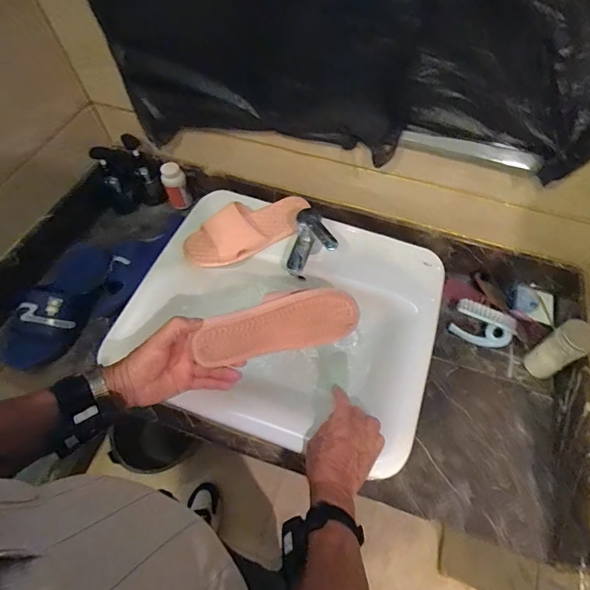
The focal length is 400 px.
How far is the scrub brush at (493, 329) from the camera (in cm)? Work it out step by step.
Edge pixels: (456, 309), (517, 333)
Real span across the view ≈ 13.6 cm
Apparent span = sqrt((517 - 456)^2 + (333 - 309)^2) = 66 px
Distance = focal length * real span / apparent span = 400 * 13.6 / 66 = 82.4 cm
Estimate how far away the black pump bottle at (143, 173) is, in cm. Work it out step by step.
Edge pixels: (131, 134), (157, 205)
Real span across the view ≈ 17.9 cm
Apparent span = sqrt((157 - 131)^2 + (205 - 134)^2) = 76 px
Distance = focal length * real span / apparent span = 400 * 17.9 / 76 = 94.2 cm
